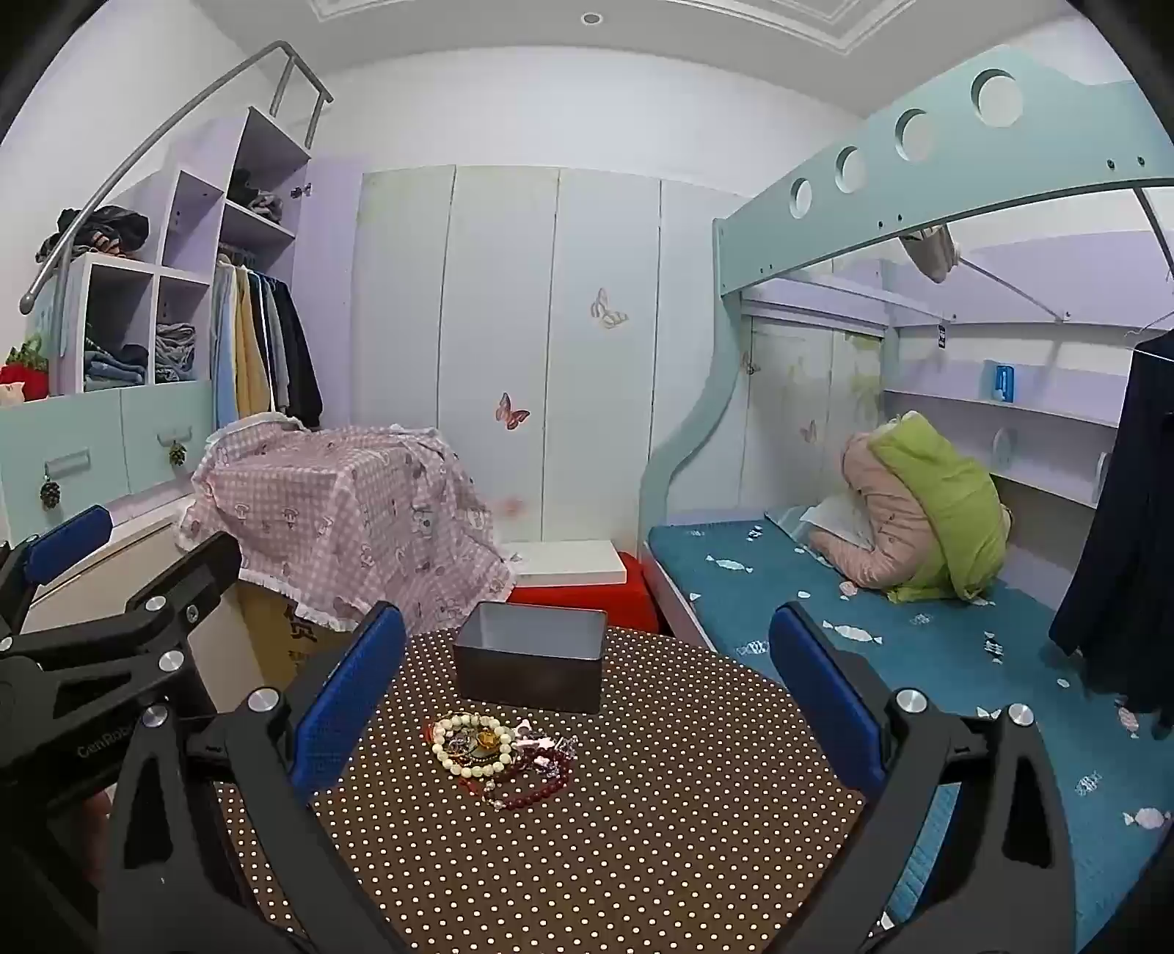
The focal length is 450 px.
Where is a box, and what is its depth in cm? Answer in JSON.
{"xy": [523, 657], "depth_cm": 39.0}
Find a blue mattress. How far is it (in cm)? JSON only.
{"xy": [943, 647], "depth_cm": 82.3}
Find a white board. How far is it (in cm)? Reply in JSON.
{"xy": [601, 359], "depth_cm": 162.6}
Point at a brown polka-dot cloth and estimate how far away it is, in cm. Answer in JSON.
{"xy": [703, 813], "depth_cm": 27.0}
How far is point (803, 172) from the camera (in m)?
0.90
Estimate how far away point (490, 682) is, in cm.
40.0
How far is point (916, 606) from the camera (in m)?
1.04
